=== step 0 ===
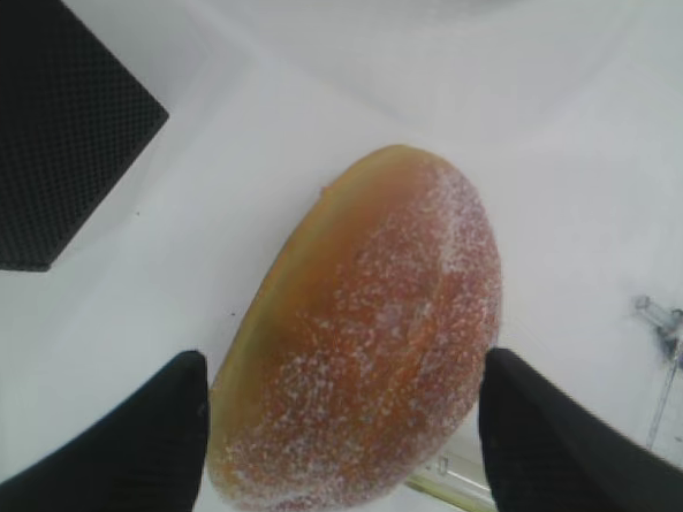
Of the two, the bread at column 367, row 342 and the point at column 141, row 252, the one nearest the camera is the bread at column 367, row 342.
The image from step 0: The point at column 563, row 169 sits 0.203m from the camera.
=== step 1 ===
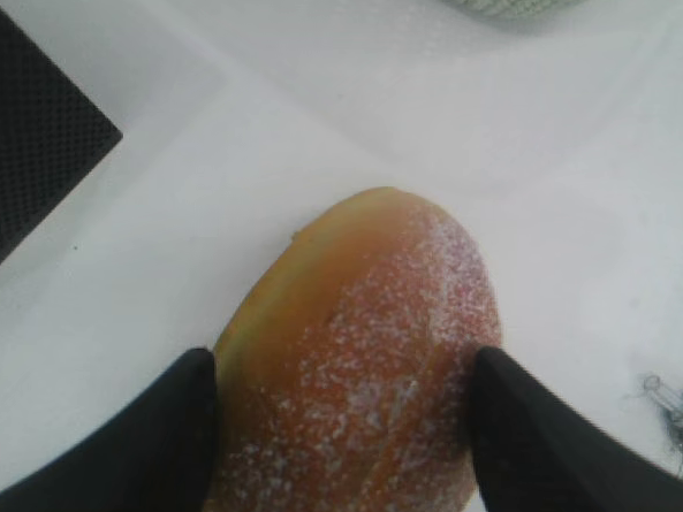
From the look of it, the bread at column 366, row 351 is 0.109m from the camera.
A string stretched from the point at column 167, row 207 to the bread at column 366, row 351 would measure 0.092m.
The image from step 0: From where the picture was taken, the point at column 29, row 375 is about 0.196m away.
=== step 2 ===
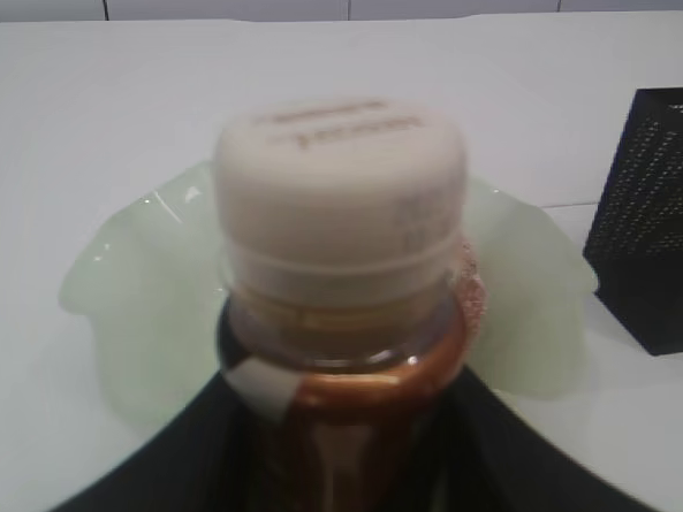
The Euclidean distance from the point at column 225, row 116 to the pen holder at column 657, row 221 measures 0.387m.
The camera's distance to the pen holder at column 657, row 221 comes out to 0.267m.
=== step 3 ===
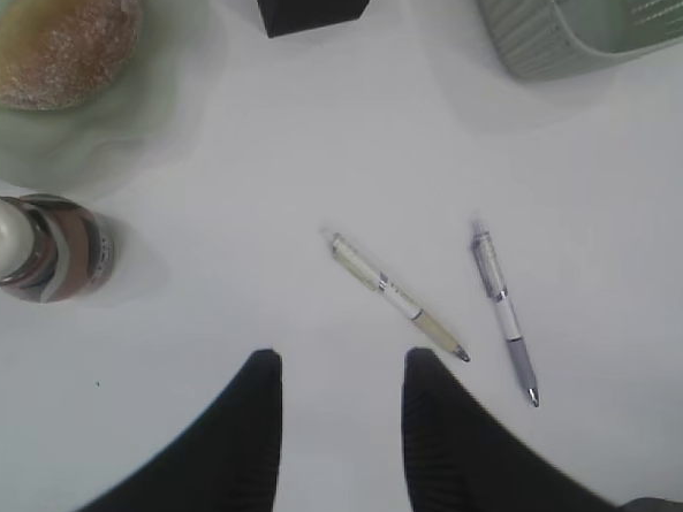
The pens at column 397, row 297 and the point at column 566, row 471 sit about 0.194m from each other.
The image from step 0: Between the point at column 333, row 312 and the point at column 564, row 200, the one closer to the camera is the point at column 333, row 312.
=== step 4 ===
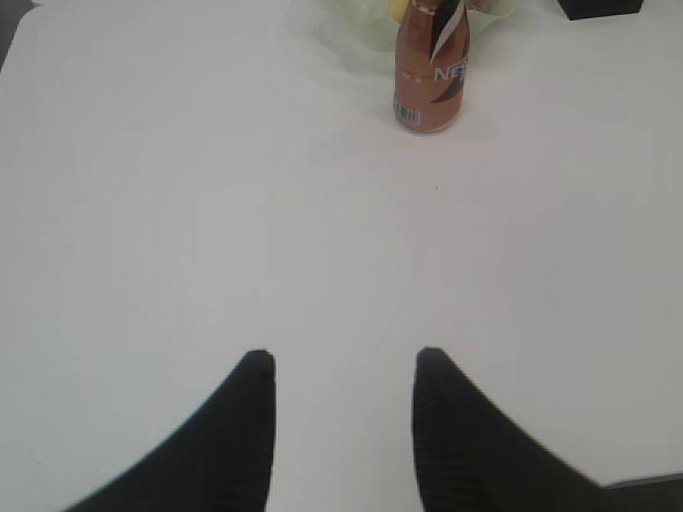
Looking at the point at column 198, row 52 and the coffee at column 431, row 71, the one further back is the point at column 198, row 52.
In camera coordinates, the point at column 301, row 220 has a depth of 0.435m.
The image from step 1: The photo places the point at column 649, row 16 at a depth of 0.191m.
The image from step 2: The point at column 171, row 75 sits 0.635m from the camera.
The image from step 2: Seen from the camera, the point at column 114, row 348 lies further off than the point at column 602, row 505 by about 0.150m.
